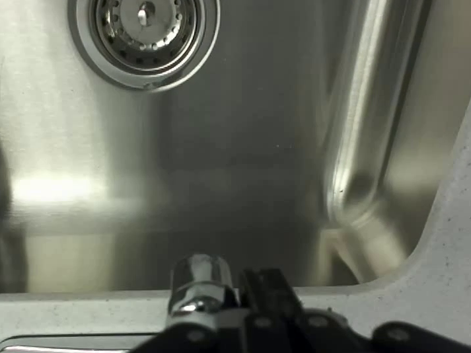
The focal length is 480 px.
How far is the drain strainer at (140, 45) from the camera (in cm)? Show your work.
Real size ≈ 11.6 cm
Edge pixels: (78, 45), (212, 45)
Apparent size = 212 − 78 = 134 px
Distance = focal length × real size / apparent size = 480 × 11.6 / 134 = 41.6 cm
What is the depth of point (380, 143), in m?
0.407
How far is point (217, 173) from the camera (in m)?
0.473
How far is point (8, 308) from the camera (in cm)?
36.3
